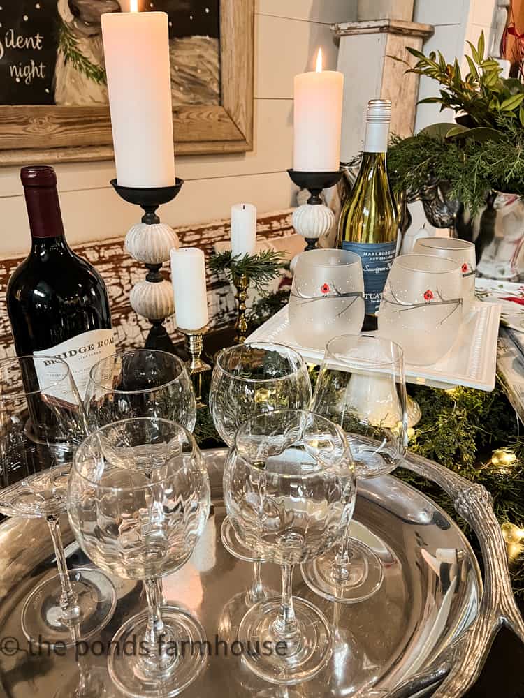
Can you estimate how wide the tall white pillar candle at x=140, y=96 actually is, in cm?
6.4
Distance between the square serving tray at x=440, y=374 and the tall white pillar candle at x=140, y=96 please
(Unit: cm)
42.5
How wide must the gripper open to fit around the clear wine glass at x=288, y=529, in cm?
8.8
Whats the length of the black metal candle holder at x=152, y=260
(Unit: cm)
18.1
